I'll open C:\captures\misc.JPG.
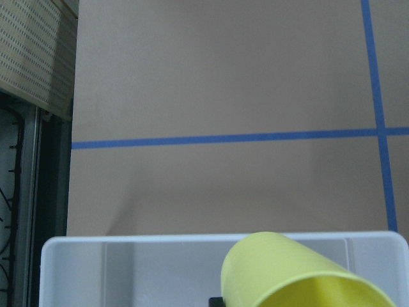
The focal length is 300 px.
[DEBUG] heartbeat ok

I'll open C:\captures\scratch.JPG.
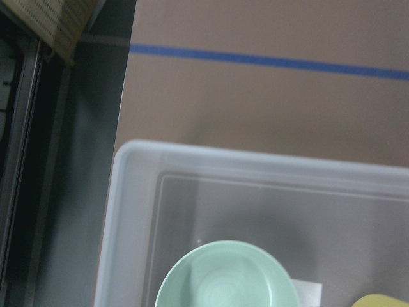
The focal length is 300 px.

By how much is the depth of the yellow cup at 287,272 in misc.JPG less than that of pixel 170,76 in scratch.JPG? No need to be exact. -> 176 mm
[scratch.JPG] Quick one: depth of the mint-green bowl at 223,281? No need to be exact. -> 285 mm
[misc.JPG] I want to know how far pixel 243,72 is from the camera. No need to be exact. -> 386 mm
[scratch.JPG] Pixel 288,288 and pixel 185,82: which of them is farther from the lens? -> pixel 185,82
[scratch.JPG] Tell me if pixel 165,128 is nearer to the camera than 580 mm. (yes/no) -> yes
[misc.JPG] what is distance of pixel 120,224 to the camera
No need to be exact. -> 375 mm
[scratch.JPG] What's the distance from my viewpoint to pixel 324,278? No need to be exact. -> 282 mm
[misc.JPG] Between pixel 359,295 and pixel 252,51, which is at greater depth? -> pixel 252,51
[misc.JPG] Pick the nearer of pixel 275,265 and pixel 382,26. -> pixel 275,265
